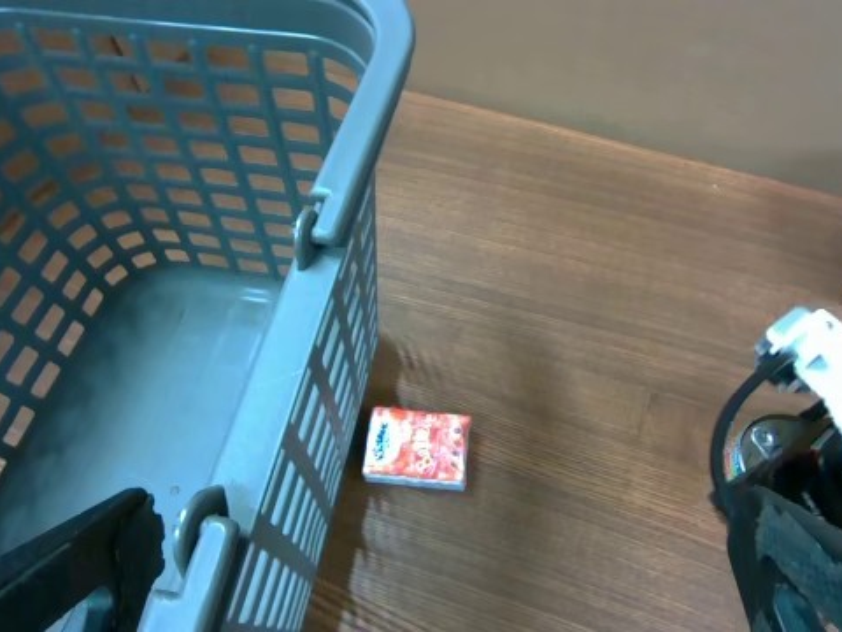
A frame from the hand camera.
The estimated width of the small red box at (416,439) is 71 millimeters.
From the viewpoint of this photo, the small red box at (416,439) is 411 millimeters away.
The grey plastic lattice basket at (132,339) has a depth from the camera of 455 millimeters.
